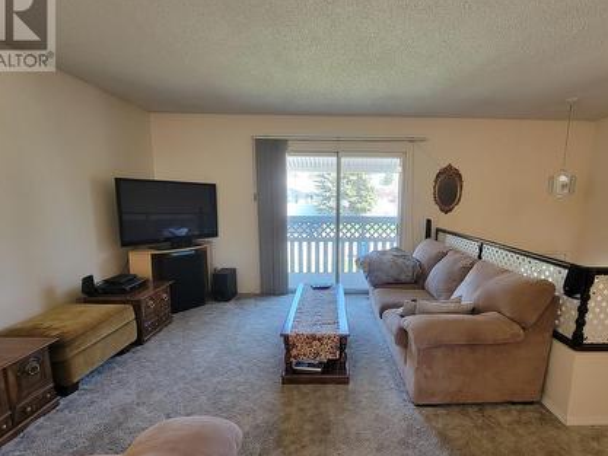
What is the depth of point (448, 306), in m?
2.213
